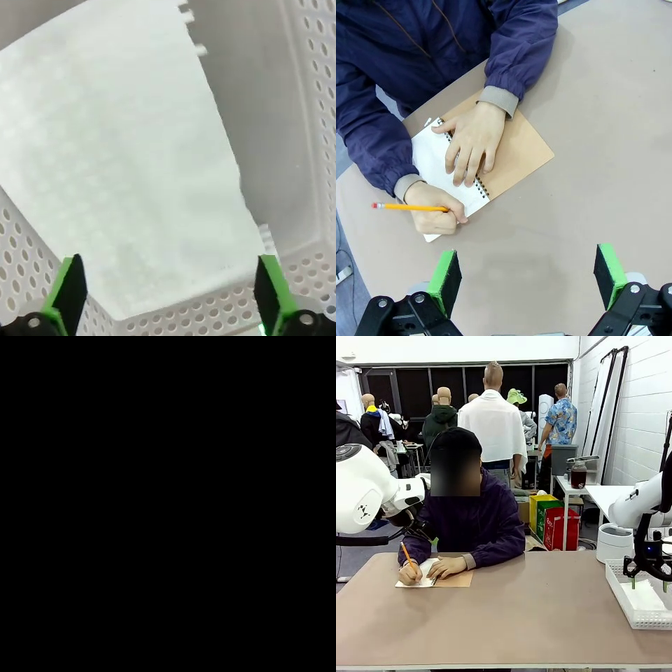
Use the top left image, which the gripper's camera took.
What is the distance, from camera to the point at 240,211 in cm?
20.8

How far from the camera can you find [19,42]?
13.5 centimetres

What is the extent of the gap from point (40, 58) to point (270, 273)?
142 mm

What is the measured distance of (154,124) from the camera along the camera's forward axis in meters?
0.168

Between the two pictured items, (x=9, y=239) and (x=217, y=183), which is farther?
(x=217, y=183)

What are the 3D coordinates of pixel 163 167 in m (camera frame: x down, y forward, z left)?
(0.000, 0.183, 0.003)

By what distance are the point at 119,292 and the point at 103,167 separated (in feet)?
0.372

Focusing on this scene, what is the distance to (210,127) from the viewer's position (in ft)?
0.567

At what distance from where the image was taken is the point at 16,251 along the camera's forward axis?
168mm

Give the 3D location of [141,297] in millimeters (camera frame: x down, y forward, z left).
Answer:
(105, 242, 22)

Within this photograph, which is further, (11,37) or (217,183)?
(217,183)

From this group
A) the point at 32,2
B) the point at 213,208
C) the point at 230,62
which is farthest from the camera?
the point at 213,208

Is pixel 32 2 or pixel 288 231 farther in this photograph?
pixel 288 231

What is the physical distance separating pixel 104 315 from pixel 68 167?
136 mm

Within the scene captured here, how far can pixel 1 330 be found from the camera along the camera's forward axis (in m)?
0.082

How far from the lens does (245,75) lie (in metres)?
0.159

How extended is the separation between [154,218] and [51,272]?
0.258 ft

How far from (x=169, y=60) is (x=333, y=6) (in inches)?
3.21

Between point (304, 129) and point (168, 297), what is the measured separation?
168mm

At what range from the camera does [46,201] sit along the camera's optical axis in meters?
0.183

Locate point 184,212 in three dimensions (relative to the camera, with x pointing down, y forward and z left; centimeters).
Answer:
(2.9, 20.2, -1.1)

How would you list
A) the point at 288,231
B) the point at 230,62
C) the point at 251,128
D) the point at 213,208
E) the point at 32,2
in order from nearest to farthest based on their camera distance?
the point at 32,2 < the point at 230,62 < the point at 251,128 < the point at 213,208 < the point at 288,231

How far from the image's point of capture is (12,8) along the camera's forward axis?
0.126 meters
